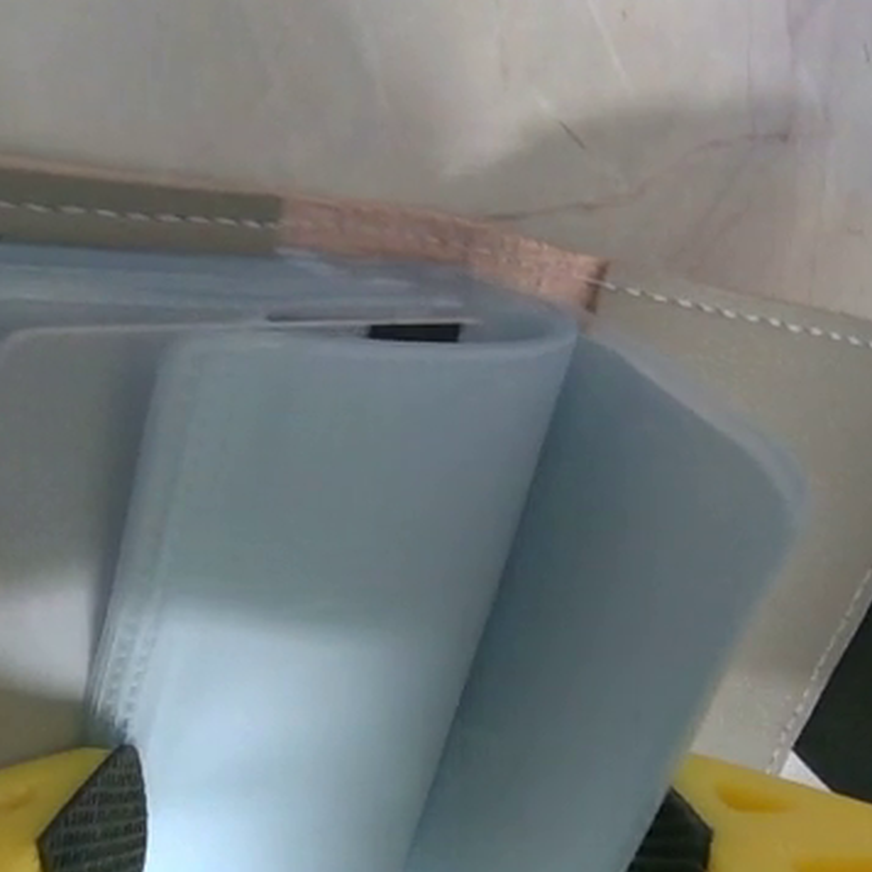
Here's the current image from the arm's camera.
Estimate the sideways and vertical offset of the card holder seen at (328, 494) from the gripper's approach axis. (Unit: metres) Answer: It's 0.004 metres left and 0.030 metres up in the gripper's frame.
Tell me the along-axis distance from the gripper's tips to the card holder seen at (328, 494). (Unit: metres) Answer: Still 0.006 metres.
